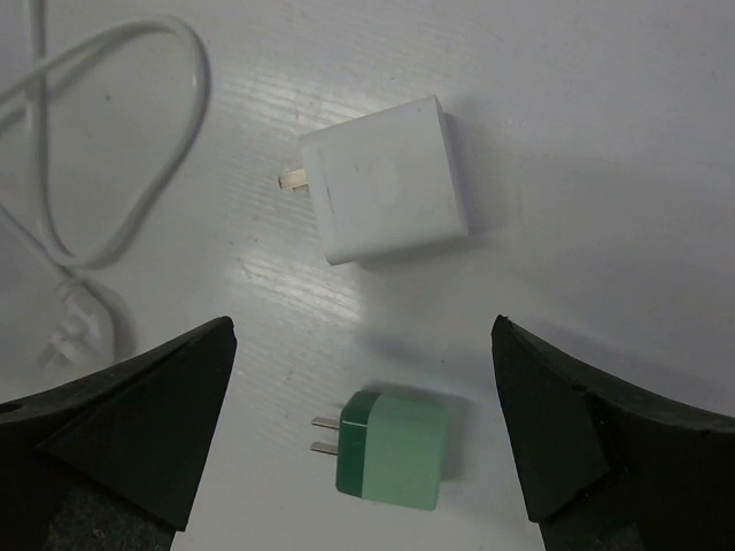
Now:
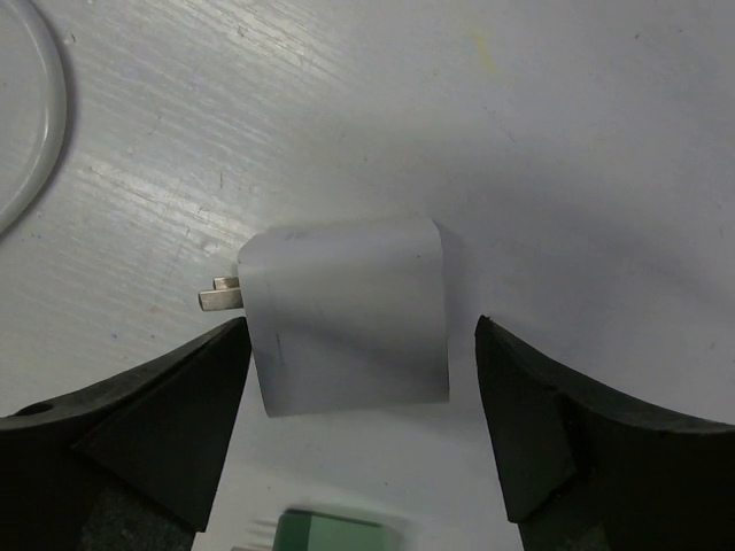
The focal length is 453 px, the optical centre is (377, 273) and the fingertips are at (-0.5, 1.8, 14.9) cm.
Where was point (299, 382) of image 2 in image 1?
[345, 227]
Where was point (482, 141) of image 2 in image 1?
[477, 45]
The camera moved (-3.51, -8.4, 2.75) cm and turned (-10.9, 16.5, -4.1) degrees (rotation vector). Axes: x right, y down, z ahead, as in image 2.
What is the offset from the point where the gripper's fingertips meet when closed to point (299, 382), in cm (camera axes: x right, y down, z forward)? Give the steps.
Same point in image 1: (345, 227)
Lens distortion: small
Without the rotation = (345, 227) rotated by (10.9, -16.5, 4.1) degrees = (210, 123)
Disparity in y = 123 - 382 = -259 px
Pixels from centre = 123 - 273 = -150 px
Depth = (focal length · move down - pixels from centre · move ahead) / disparity = (453 · (-8.4) - (-150) · 2.75) / (-259) = (-3805.2 - (-412.5)) / (-259) = -3392.7 / (-259) = 13.1 cm
Right of the camera = (x - centre x) · depth / focal length = (299 - 377) · 13.1 / 453 = -2.3 cm
Down from the camera = (y - centre y) · depth / focal length = (382 - 273) · 13.1 / 453 = 3.2 cm
From the fingertips = (right, down, depth) - fingertips = (-2.3, 3.2, 13.1) - (-0.5, 1.8, 14.9) = (-1.8, 1.4, -1.8) cm
Would the fingertips close on that exact spot? yes
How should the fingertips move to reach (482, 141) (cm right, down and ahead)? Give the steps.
Same point in image 1: (477, 45)
Lens distortion: small
Without the rotation = (477, 45) rotated by (10.9, -16.5, 4.1) degrees = (369, -63)
Disparity in y = -63 - 141 = -204 px
Pixels from centre = -63 - 273 = -336 px
Depth = (focal length · move down - pixels from centre · move ahead) / disparity = (453 · (-8.4) - (-336) · 2.75) / (-204) = (-3805.2 - (-924)) / (-204) = -2881.2 / (-204) = 14.1 cm
Right of the camera = (x - centre x) · depth / focal length = (482 - 377) · 14.1 / 453 = 3.3 cm
Down from the camera = (y - centre y) · depth / focal length = (141 - 273) · 14.1 / 453 = -4.1 cm
From the fingertips = (right, down, depth) - fingertips = (3.3, -4.1, 14.1) - (-0.5, 1.8, 14.9) = (3.8, -5.9, -0.8) cm
Would the fingertips close on that exact spot? no
